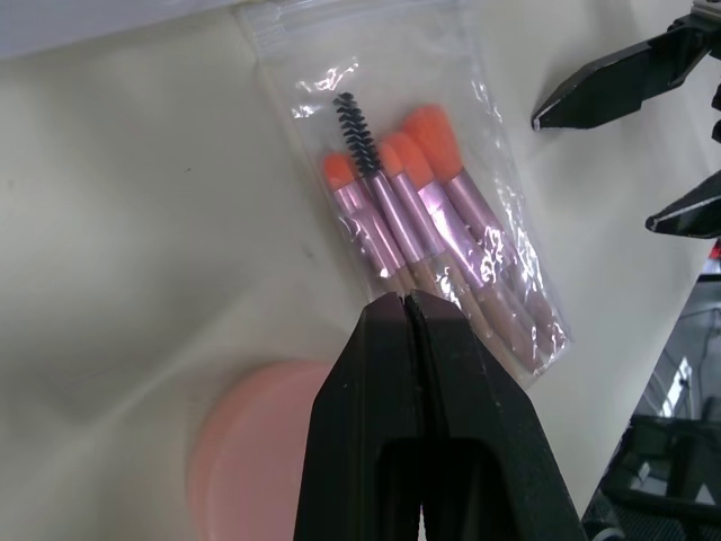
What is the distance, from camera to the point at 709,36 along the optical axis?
0.185 m

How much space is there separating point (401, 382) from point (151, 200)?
0.077m

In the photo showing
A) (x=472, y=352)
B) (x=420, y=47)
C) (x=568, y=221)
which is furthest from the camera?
(x=568, y=221)

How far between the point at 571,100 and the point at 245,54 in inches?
5.68

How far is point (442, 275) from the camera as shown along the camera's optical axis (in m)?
0.154

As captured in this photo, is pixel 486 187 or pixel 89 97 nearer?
pixel 89 97

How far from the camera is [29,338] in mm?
90

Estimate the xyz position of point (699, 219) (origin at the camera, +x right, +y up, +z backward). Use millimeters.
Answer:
(111, 15, -142)

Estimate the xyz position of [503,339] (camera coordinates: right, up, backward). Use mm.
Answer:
(55, -28, -169)

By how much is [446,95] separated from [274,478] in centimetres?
14.1

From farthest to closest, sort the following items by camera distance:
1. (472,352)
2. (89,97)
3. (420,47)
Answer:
1. (420,47)
2. (89,97)
3. (472,352)

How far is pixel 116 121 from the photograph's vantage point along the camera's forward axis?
102 mm

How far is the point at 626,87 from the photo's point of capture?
0.193m

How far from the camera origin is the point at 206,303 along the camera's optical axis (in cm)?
11.1

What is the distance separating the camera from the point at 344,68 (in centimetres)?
14.0

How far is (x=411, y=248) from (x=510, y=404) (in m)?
0.088

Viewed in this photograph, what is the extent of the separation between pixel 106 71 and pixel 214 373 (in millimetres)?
75

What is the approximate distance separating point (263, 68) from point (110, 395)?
0.093 meters

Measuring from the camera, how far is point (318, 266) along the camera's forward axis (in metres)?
0.130

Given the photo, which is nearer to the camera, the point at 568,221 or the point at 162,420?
the point at 162,420

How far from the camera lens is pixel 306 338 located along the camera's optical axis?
0.125 metres

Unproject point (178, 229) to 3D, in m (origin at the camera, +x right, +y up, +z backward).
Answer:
(-0.044, 0.009, -0.108)

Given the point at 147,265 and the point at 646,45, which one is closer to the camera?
the point at 147,265
